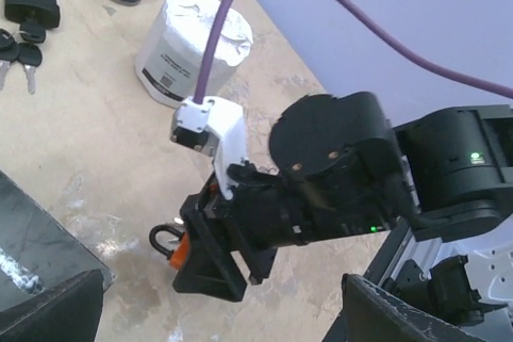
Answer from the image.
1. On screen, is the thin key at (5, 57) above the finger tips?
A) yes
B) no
A
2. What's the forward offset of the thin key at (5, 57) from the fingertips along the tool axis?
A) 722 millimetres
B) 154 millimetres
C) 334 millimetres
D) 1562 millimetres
C
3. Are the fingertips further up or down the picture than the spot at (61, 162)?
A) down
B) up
A
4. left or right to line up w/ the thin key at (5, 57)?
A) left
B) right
A
